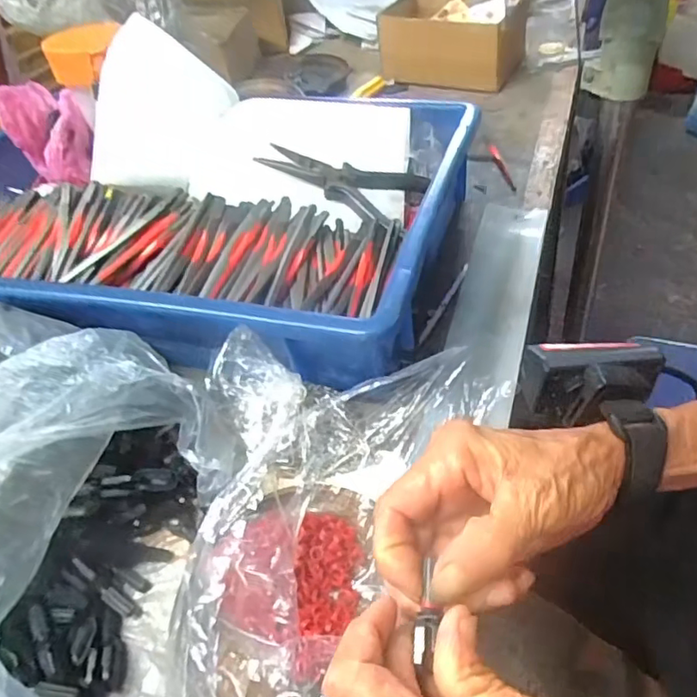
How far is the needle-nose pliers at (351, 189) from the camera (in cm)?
46.7
